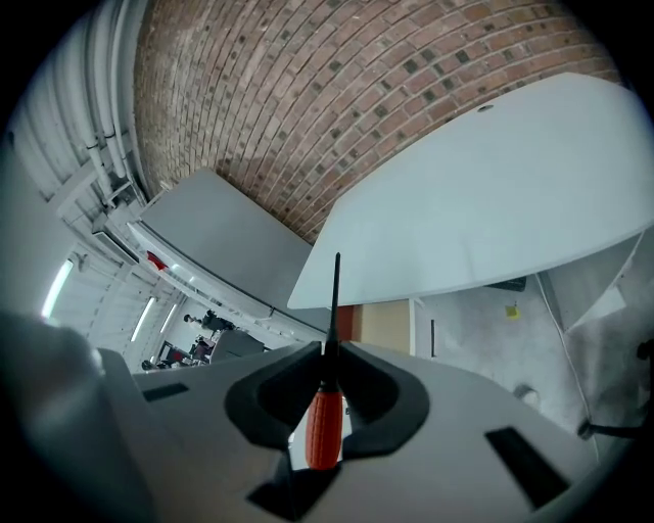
Question: Where along the depth axis is the point at 262,163, counting from the camera?
(1) 15 in (2) 28 in
Answer: 2

Question: What's the z-distance of the point at 334,209 from the camera?
(1) 54 in (2) 28 in
Answer: 2

Question: Could you check which is nearer to the camera, the point at 225,298 or the point at 345,352?
(1) the point at 345,352 (2) the point at 225,298
Answer: 1

Question: Compare the depth of the point at 274,358 and the point at 455,257. Which is farther?
(1) the point at 455,257 (2) the point at 274,358
Answer: 1

Question: what depth is the point at 455,224 at
(1) 8 in (2) 14 in
Answer: 1

